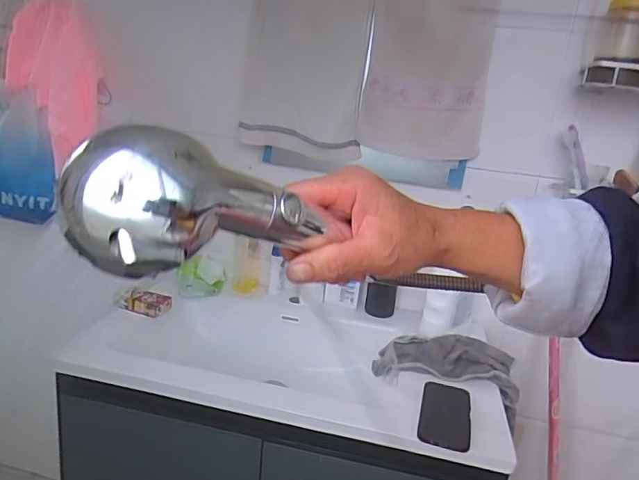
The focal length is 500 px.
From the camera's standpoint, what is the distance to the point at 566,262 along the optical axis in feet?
1.077

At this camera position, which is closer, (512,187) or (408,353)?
(408,353)

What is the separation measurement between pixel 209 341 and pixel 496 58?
96.2 centimetres

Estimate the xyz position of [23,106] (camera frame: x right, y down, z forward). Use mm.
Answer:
(-719, -325, 1205)

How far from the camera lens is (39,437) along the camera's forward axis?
1652 mm

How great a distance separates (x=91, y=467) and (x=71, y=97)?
2.715 feet

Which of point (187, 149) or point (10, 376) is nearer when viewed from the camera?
point (187, 149)

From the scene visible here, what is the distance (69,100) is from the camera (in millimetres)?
1195

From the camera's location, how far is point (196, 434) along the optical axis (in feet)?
2.829

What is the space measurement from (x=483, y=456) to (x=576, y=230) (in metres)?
0.541

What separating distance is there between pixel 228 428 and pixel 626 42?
1068 mm

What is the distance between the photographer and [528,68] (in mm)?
1170

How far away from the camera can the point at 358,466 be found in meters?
0.817

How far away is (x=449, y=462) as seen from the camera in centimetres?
76.7

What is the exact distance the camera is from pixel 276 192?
268mm

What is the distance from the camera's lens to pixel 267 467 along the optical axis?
836 millimetres

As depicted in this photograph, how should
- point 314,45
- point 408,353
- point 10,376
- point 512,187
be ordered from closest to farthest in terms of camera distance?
point 408,353 → point 512,187 → point 314,45 → point 10,376

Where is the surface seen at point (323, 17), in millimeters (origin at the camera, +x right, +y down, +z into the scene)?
(9, -517, 1156)

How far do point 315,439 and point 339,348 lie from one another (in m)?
0.372

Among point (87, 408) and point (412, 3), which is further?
point (412, 3)

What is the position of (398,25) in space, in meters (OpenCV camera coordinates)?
(0.188, -0.511, 1.182)

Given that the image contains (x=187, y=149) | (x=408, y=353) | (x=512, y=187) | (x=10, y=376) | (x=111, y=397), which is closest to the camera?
(x=187, y=149)

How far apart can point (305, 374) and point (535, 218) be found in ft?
2.987
